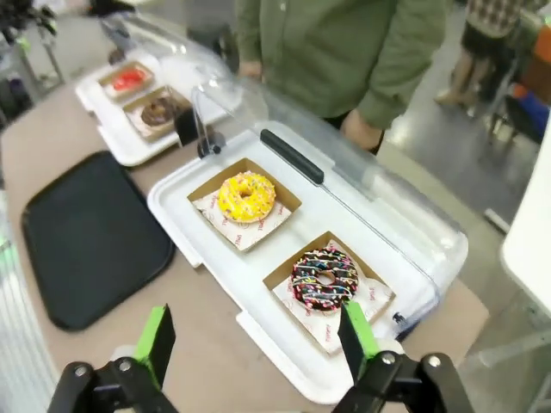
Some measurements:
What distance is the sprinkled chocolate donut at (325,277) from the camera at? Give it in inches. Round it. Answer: About 17 in
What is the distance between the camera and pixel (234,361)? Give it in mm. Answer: About 386 mm
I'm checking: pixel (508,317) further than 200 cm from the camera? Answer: No
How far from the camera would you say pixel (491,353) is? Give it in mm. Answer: About 709 mm
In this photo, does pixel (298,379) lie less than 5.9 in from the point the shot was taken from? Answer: No
